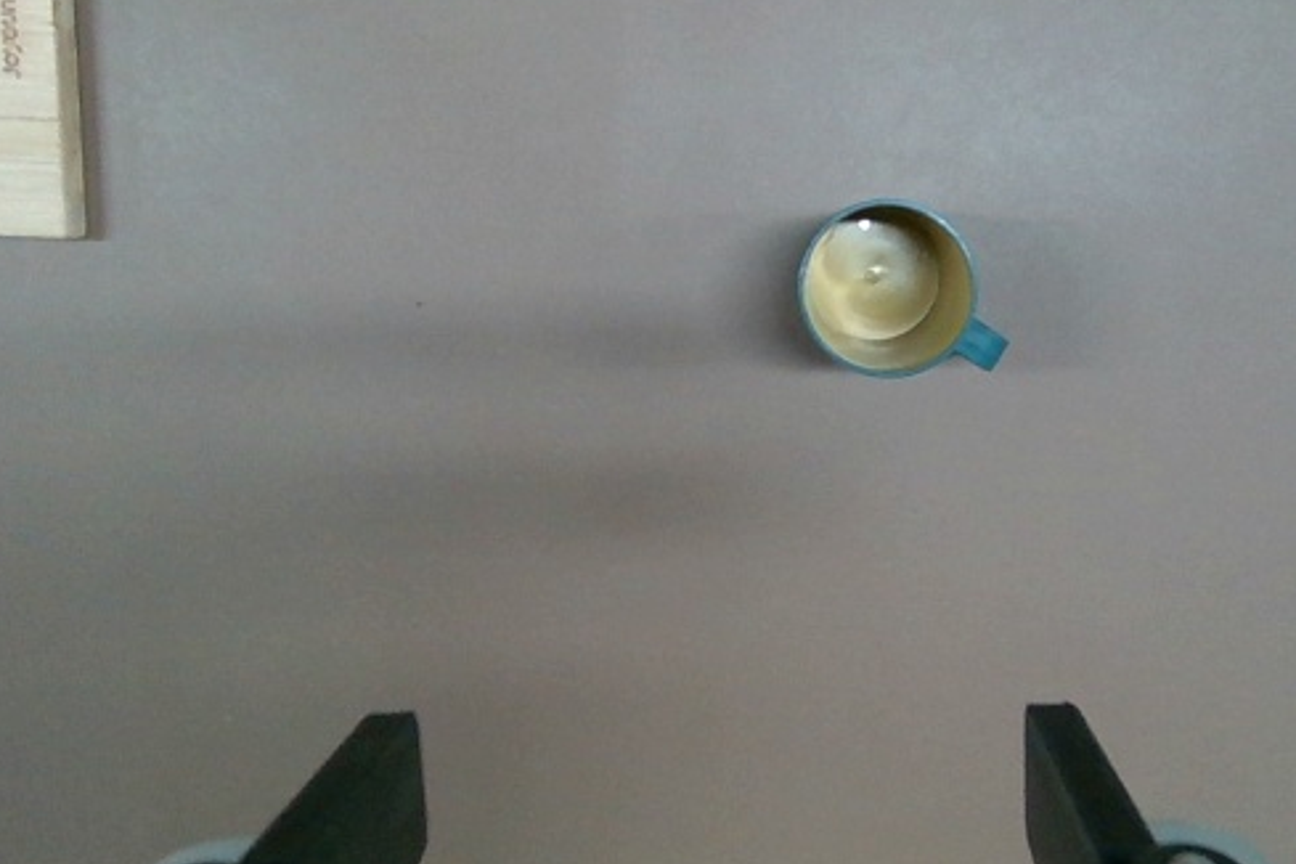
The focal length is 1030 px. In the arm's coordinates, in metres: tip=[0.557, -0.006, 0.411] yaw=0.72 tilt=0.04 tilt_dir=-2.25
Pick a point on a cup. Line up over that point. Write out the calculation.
Cup: pixel (886, 284)
Where the gripper would land: (796, 364)
Error right in the picture ~ 0.050 m
Error up in the picture ~ 0.044 m
Picture right, in the arm's axes = (cos(yaw), sin(yaw)) = (cos(0.72), sin(0.72)) = (0.752, 0.659)
Picture up, in the arm's axes = (-sin(yaw), cos(yaw)) = (-0.659, 0.752)
Move = error right * picture right + error up * picture up = 0.050 * (0.752, 0.659) + 0.044 * (-0.659, 0.752) = (0.009, 0.066) m
New position = tip + move = (0.557, -0.006) + (0.009, 0.066) = (0.566, 0.060) m
Length of the move = sqrt(0.009**2 + 0.066**2) = 0.067 m
Lined up before moving (within 0.02 m)? 0.067 >= 0.02, so no
